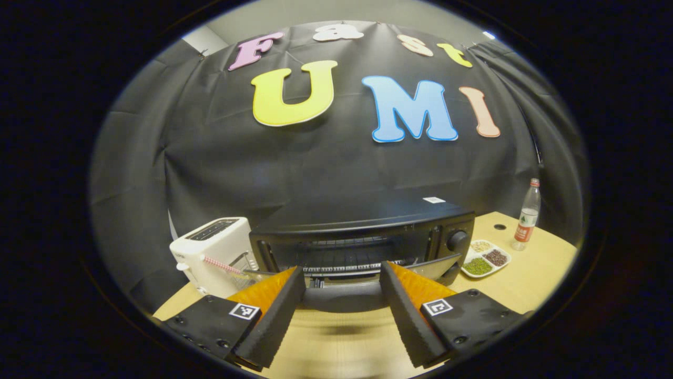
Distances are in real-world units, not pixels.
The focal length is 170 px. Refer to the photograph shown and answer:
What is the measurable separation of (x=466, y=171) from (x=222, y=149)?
92.7 cm

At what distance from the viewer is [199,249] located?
21.4 centimetres

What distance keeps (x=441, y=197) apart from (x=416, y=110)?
371mm

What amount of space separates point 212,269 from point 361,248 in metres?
0.366

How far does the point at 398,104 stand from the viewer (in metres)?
0.488

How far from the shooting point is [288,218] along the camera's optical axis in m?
0.280

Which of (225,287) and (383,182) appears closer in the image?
(225,287)

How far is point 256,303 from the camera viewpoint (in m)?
0.074

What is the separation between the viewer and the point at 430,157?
511mm

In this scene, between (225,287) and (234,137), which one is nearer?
(225,287)

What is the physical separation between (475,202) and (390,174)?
1.387 ft

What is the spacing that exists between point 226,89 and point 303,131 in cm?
47.0

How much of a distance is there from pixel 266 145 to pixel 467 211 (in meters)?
0.564

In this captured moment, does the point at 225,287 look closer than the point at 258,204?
Yes

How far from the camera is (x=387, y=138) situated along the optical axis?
504 millimetres

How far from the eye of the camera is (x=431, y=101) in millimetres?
484

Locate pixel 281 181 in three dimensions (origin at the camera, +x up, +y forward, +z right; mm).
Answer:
(44, 523, -181)

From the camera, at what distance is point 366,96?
48.3 cm

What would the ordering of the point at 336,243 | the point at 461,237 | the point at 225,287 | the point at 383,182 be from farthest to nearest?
the point at 383,182 > the point at 336,243 > the point at 225,287 > the point at 461,237

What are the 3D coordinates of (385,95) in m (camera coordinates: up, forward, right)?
(0.394, 0.483, 0.173)

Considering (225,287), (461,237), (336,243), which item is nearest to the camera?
(461,237)

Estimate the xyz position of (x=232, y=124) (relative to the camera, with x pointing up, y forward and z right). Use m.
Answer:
(0.287, 0.479, -0.382)

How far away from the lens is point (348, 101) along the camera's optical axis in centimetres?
48.6
